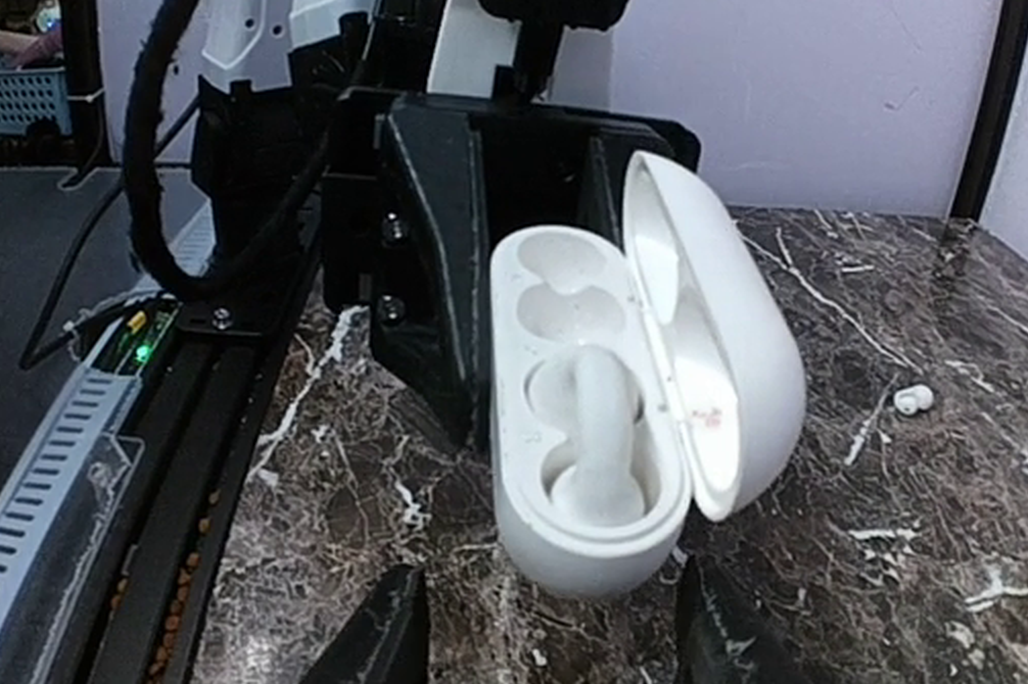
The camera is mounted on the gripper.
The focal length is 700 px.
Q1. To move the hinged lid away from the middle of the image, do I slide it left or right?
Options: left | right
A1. right

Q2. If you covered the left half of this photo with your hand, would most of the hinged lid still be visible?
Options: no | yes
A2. yes

